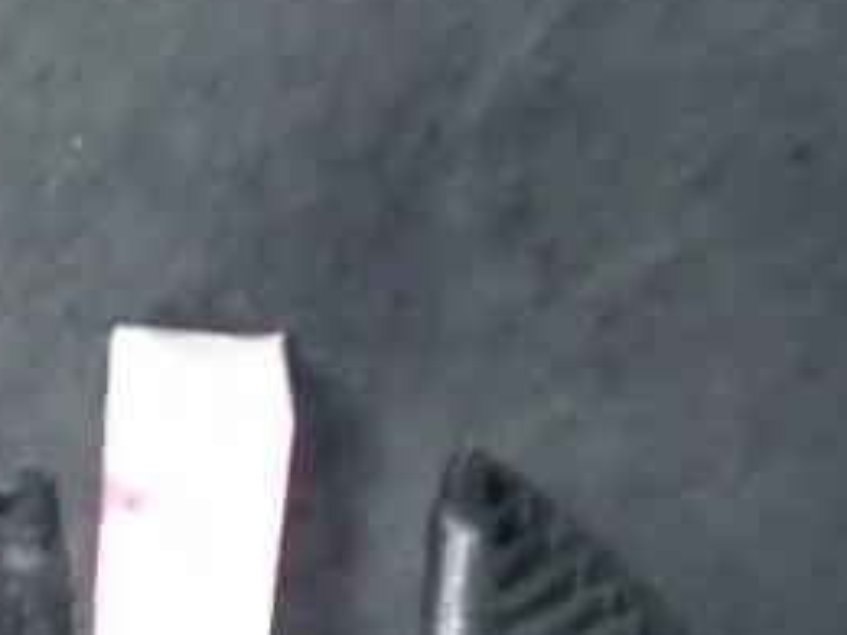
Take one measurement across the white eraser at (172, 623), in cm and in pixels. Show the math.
Real size: about 1.5 cm
Endpoints: (96, 619), (268, 629)
Apparent size = sqrt((268 - 96)^2 + (629 - 619)^2) = 172 px
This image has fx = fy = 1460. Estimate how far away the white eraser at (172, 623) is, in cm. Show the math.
Distance = focal length * real size / apparent size = 1460 * 1.5 / 172 = 12.7 cm
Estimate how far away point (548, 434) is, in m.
0.15
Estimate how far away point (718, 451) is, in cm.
14.7
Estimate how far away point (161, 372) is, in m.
0.13
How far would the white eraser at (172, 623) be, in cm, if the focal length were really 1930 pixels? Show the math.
Distance = focal length * real size / apparent size = 1930 * 1.5 / 172 = 16.8 cm
